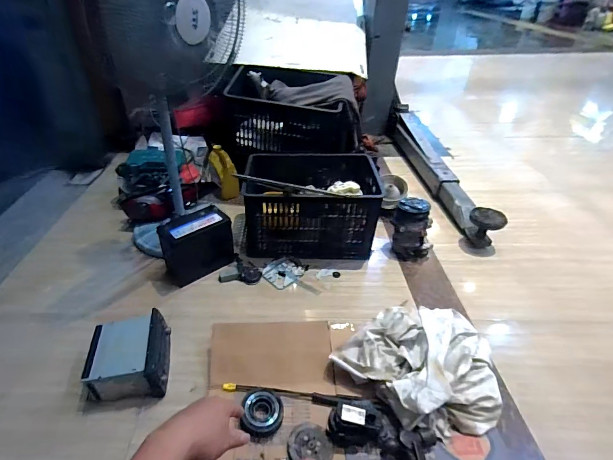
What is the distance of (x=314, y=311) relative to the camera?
1157mm

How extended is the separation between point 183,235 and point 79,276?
498 mm

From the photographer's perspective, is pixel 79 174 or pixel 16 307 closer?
pixel 16 307

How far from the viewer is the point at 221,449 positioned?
0.41 meters

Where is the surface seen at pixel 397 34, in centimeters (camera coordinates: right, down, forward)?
(50.9, -112.0, 209.1)

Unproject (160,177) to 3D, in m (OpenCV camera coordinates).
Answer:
(-0.685, -0.246, 1.585)

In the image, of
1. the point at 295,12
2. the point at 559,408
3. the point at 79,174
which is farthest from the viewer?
the point at 295,12

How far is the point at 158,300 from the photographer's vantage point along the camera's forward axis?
114.5cm

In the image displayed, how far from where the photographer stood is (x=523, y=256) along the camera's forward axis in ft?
5.23

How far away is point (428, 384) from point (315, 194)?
0.66 m

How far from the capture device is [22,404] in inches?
40.86

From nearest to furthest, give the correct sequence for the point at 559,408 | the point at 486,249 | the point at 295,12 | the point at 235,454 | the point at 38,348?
the point at 235,454
the point at 559,408
the point at 38,348
the point at 486,249
the point at 295,12

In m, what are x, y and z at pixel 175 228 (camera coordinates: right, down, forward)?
(-0.456, -0.005, 1.174)

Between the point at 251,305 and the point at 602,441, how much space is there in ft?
3.10

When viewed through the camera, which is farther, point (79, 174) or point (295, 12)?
point (295, 12)

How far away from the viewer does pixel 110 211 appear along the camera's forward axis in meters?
1.55

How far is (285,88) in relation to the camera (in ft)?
5.26

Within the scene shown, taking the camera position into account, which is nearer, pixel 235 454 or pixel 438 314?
pixel 235 454

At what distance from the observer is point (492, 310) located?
1.24 meters

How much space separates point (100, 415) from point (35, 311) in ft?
1.86

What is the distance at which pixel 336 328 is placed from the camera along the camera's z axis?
1030 mm

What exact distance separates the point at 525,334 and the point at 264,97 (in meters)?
1.35

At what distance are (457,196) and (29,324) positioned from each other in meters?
1.76
